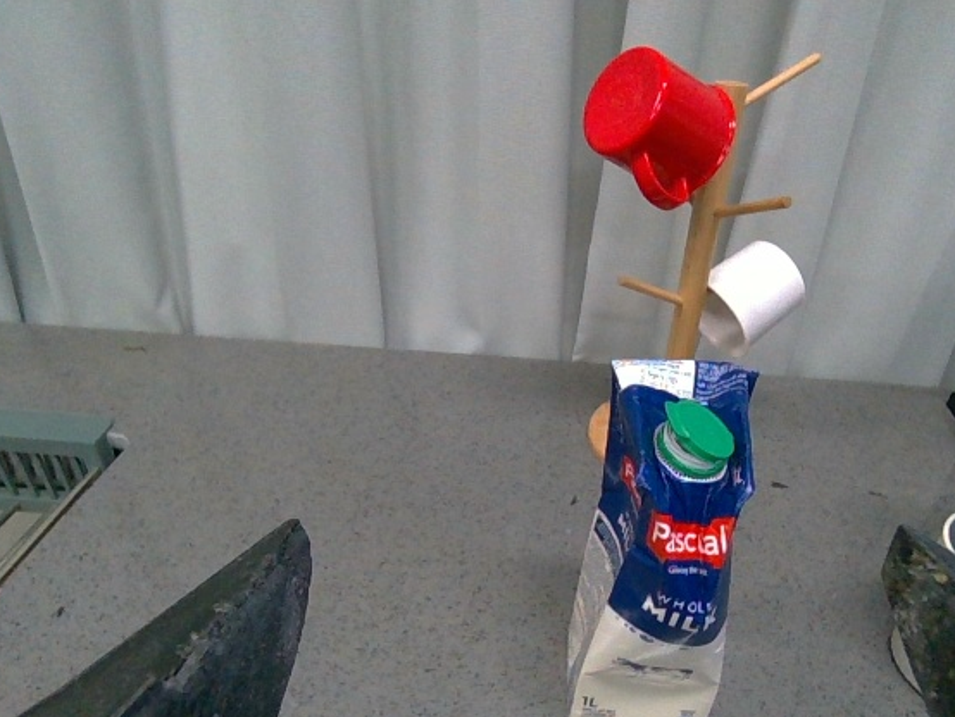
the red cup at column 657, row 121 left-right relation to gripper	right
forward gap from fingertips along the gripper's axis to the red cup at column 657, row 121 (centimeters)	34.7
